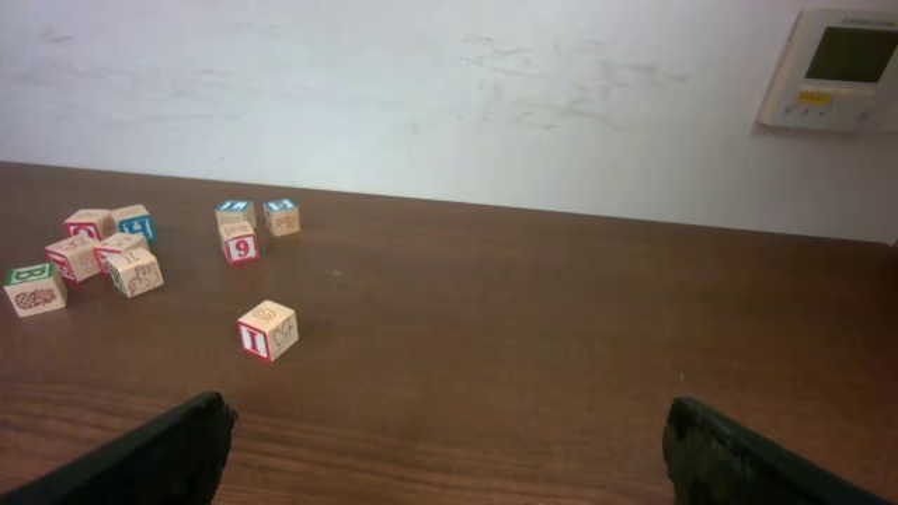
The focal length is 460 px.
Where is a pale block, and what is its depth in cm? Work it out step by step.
Pixel: (135, 271)
Edge pixels: (128, 251), (142, 292)
Size in the image = sqrt((142 - 128)^2 + (292 - 251)^2) = 43 px
Actual size ≈ 3.8 cm
Distance = focal length * actual size / size in the image = 460 * 3.8 / 43 = 40.7 cm
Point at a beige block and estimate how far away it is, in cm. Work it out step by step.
Pixel: (267, 324)
Edge pixels: (245, 347), (294, 312)
Size in the image = sqrt((294 - 245)^2 + (347 - 312)^2) = 60 px
Actual size ≈ 4.5 cm
Distance = focal length * actual size / size in the image = 460 * 4.5 / 60 = 34.5 cm
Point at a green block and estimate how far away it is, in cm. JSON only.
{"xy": [25, 274], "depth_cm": 36.7}
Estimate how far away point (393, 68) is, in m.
0.55
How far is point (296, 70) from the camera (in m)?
0.56
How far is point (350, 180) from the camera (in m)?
0.62
